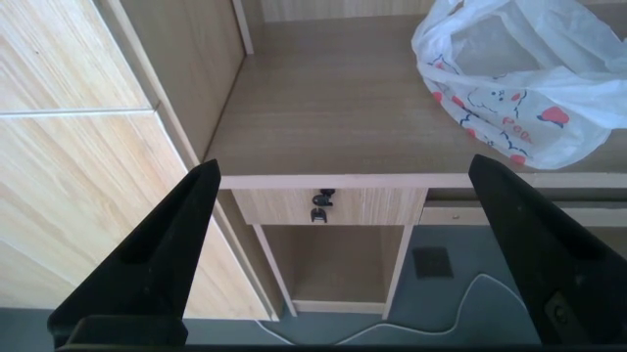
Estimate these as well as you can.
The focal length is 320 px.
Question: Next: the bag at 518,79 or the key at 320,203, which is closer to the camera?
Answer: I'd say the bag.

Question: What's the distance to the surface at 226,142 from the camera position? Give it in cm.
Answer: The surface at 226,142 sits about 48.3cm away.

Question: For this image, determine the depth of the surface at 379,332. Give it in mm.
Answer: It's about 975mm away.

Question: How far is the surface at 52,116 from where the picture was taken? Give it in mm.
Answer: 373mm from the camera.

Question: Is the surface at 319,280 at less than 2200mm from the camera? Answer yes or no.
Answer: yes

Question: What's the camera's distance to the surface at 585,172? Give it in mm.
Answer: I'd estimate 406mm.

